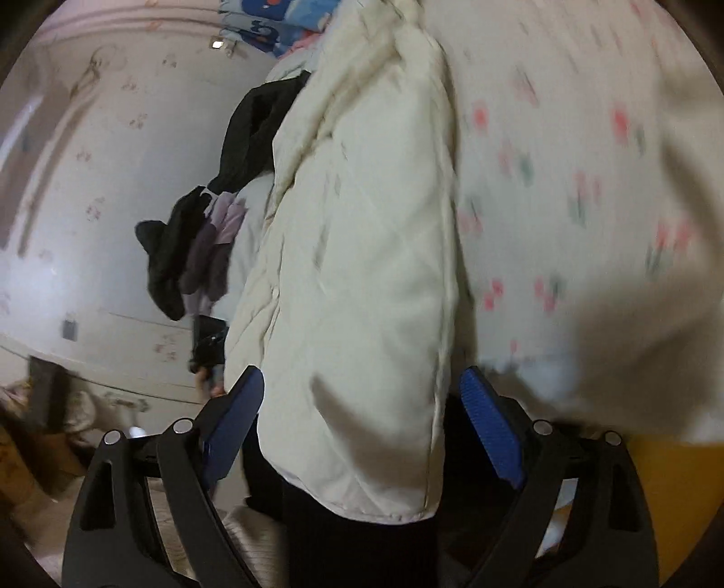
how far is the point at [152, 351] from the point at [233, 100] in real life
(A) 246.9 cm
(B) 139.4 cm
(B)
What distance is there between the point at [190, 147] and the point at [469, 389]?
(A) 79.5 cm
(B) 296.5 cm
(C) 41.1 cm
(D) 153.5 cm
(D)
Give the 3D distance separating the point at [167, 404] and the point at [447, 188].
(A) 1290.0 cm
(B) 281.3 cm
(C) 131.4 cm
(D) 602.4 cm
(C)
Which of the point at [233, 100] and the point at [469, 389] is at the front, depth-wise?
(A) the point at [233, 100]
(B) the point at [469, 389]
(B)
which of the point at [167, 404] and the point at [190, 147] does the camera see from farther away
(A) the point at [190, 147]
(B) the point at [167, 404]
(A)
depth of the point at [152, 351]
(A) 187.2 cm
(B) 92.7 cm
(B)
